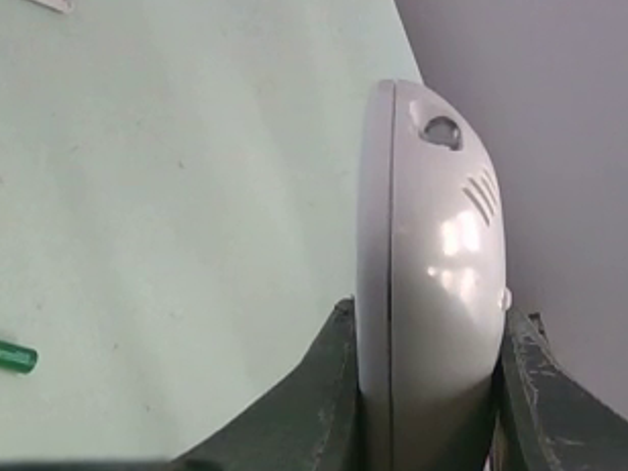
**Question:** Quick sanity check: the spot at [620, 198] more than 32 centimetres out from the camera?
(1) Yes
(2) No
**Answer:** 1

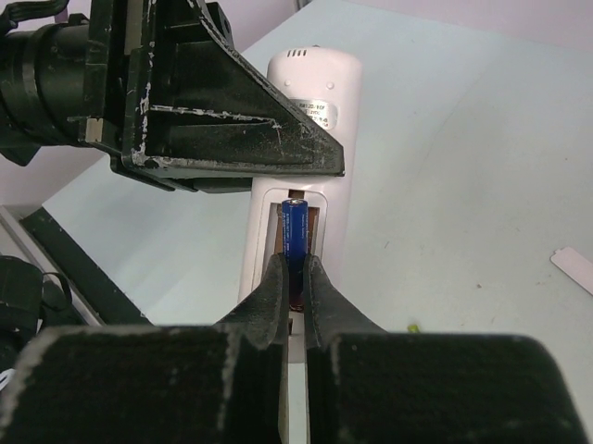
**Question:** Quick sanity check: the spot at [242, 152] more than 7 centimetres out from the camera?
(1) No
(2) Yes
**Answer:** 2

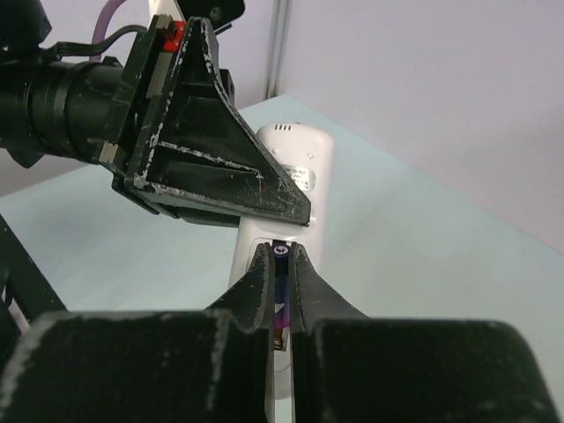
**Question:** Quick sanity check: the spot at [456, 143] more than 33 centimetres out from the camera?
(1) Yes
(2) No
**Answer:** 1

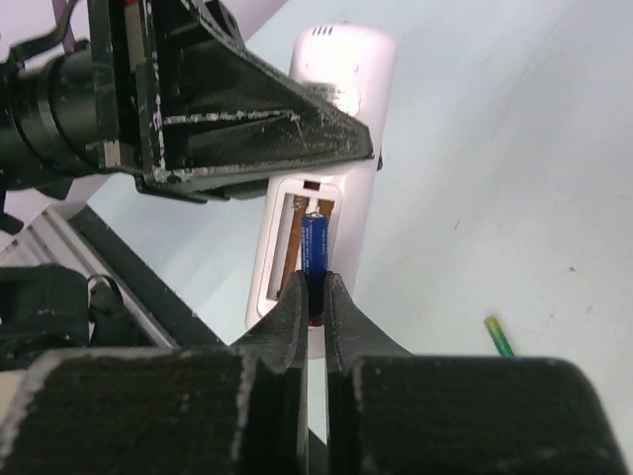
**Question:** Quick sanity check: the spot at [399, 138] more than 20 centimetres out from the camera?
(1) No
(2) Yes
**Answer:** 2

